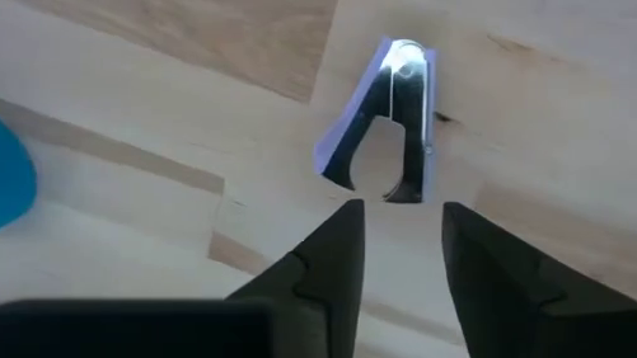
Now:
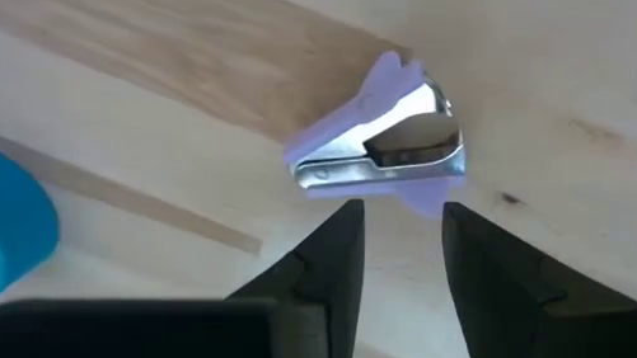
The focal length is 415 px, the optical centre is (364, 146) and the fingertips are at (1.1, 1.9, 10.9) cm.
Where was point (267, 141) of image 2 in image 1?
[227, 79]
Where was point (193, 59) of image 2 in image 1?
[153, 4]
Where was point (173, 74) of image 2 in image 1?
[137, 20]
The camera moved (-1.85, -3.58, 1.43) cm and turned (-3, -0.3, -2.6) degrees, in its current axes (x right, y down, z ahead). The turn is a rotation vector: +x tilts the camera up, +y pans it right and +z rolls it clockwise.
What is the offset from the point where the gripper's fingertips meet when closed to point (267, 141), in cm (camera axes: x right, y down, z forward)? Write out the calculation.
Same point in image 1: (227, 79)
Lens distortion: small
Corrected for the turn = (227, 79) rotated by (3, 0.3, 2.6) degrees = (232, 50)
Parallax in y = 50 - 141 = -91 px
Pixels from centre = 50 - 146 = -96 px
Depth = (focal length * move down - pixels from centre * move ahead) / parallax = (415 * (-3.58) - (-96) * 1.43) / (-91) = (-1485.7 - (-137.28)) / (-91) = -1348.42 / (-91) = 14.8 cm
Right of the camera = (x - centre x) * depth / focal length = (267 - 364) * 14.8 / 415 = -3.5 cm
Down from the camera = (y - centre y) * depth / focal length = (141 - 146) * 14.8 / 415 = -0.2 cm
Offset = (right, down, depth) - fingertips = (-3.5, -0.2, 14.8) - (1.1, 1.9, 10.9) = (-4.6, -2.1, 3.9) cm
Between the fingers? no
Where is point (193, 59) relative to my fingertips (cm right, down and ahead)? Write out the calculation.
Same point in image 1: (153, 4)
Lens distortion: small
Corrected for the turn = (153, 4) rotated by (3, 0.3, 2.6) degrees = (159, -30)
Parallax in y = -30 - 59 = -89 px
Pixels from centre = -30 - 146 = -176 px
Depth = (focal length * move down - pixels from centre * move ahead) / parallax = (415 * (-3.58) - (-176) * 1.43) / (-89) = (-1485.7 - (-251.68)) / (-89) = -1234.02 / (-89) = 13.9 cm
Right of the camera = (x - centre x) * depth / focal length = (193 - 364) * 13.9 / 415 = -5.7 cm
Down from the camera = (y - centre y) * depth / focal length = (59 - 146) * 13.9 / 415 = -2.9 cm
Offset = (right, down, depth) - fingertips = (-5.7, -2.9, 13.9) - (1.1, 1.9, 10.9) = (-6.8, -4.8, 3.0) cm
Between the fingers? no
